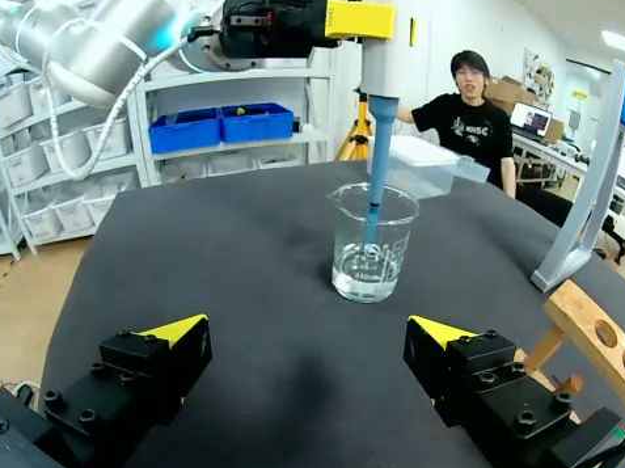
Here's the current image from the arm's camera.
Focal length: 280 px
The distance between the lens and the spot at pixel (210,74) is 125.9 cm.
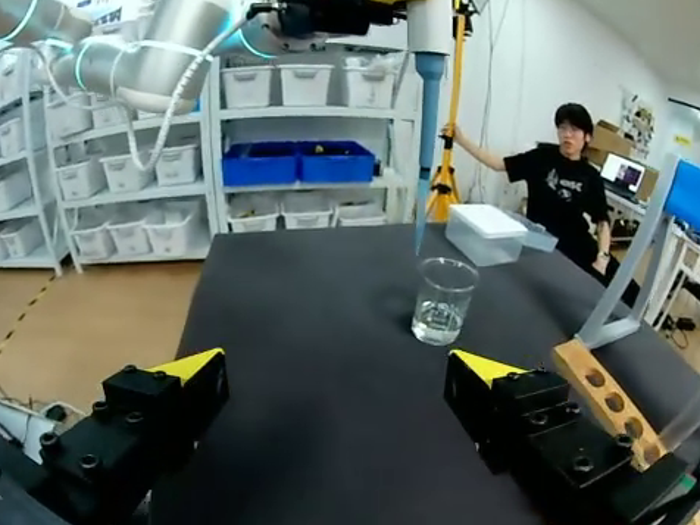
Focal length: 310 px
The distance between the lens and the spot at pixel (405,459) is 21.4 cm.
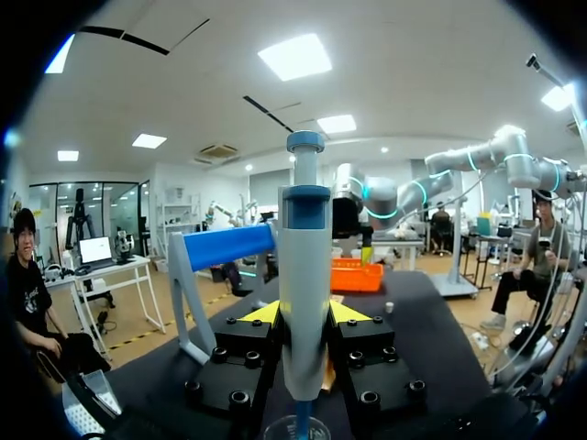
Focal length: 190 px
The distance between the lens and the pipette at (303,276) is 8.5 cm.
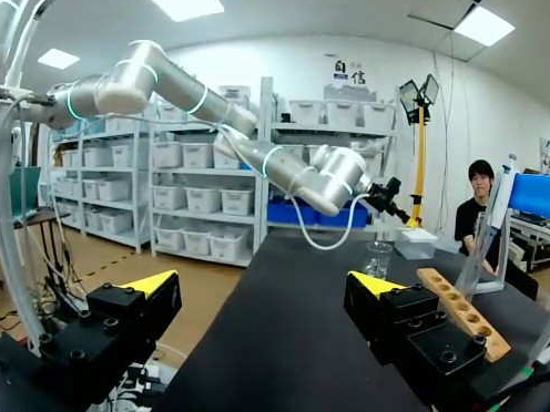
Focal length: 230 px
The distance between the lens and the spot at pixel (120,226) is 244.3 cm.
